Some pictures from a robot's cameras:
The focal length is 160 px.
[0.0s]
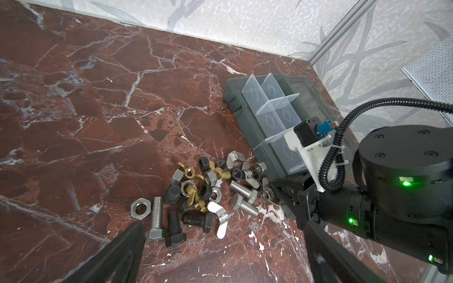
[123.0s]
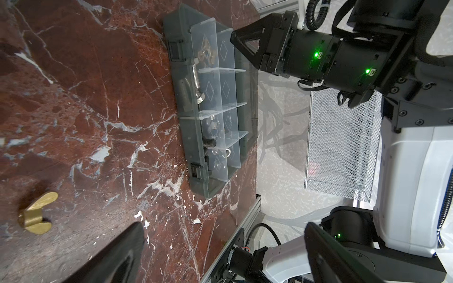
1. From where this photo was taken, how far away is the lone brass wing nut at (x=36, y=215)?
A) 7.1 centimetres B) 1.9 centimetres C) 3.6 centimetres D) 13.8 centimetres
D
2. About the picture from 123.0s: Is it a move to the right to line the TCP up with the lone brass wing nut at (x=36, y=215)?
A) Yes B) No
B
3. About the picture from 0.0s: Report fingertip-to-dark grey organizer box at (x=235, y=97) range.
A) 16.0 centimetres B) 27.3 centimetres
B
